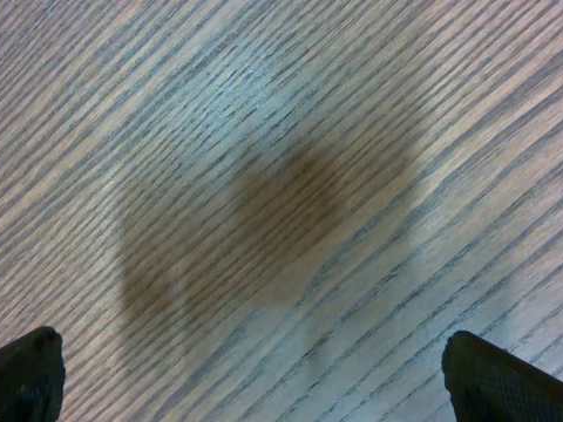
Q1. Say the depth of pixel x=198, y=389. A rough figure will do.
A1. 6 inches

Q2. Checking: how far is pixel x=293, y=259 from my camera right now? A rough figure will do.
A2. 6 inches

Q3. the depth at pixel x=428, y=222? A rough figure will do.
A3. 6 inches

